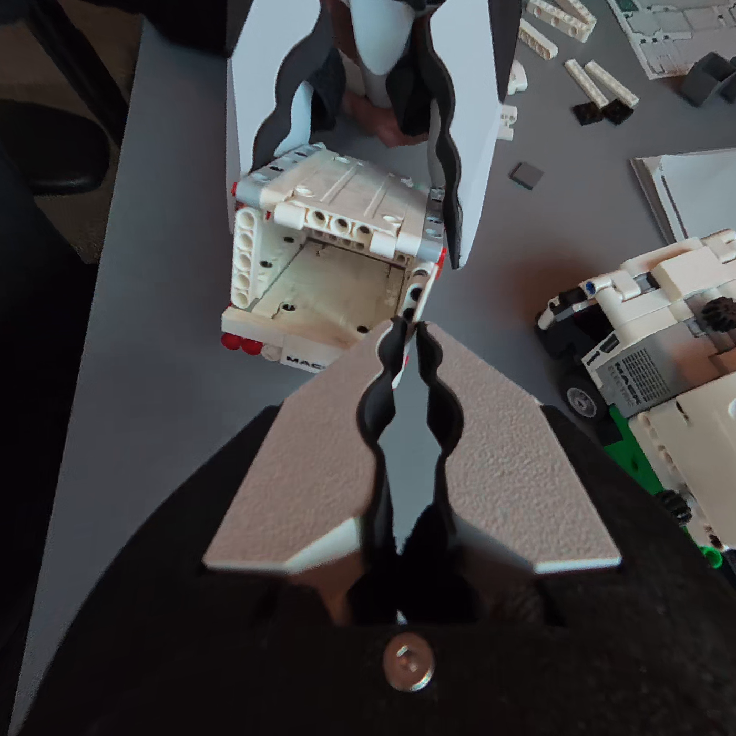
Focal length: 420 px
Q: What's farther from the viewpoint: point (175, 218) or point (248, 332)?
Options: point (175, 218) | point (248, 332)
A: point (175, 218)
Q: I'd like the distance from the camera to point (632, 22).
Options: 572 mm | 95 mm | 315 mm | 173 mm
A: 315 mm
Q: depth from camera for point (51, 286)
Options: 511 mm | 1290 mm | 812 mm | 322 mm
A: 322 mm
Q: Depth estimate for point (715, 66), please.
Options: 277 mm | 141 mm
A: 277 mm
